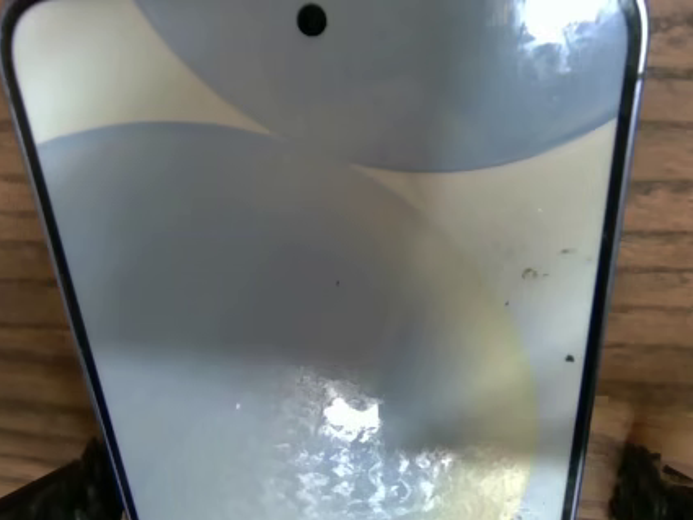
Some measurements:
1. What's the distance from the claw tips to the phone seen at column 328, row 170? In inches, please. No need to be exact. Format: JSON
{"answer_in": 2}
